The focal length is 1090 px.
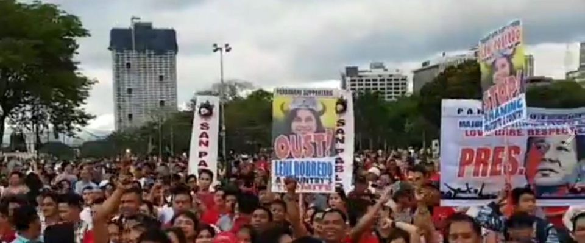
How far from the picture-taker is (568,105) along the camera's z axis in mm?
61594

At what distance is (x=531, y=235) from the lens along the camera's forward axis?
264 inches

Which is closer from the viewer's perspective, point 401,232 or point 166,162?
point 401,232

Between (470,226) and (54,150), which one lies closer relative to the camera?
(470,226)

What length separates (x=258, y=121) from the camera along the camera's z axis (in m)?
68.6

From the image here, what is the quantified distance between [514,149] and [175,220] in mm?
3354

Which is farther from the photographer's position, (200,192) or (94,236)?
(200,192)

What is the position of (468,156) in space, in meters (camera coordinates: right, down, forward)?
(1.50, 0.30, 9.31)

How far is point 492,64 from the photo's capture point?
8141 mm

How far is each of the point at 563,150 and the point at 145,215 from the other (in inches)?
155

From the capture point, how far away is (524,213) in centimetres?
722

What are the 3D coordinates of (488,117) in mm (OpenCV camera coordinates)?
(1514, -33, 8422)

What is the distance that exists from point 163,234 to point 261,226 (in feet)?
7.48

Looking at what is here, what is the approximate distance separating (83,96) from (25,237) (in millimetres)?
37824

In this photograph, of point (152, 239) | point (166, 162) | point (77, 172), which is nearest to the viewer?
point (152, 239)

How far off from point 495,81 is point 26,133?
136 ft

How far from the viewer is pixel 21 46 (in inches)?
1597

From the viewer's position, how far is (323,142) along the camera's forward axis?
425 inches

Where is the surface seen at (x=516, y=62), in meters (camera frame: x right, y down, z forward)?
(1.60, -0.42, 7.77)

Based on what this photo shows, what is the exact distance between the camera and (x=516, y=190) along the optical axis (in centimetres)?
789

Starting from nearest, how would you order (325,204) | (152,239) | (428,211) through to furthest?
(152,239) → (428,211) → (325,204)

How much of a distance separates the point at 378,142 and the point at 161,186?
5705 cm

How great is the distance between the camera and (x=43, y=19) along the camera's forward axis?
4403 centimetres
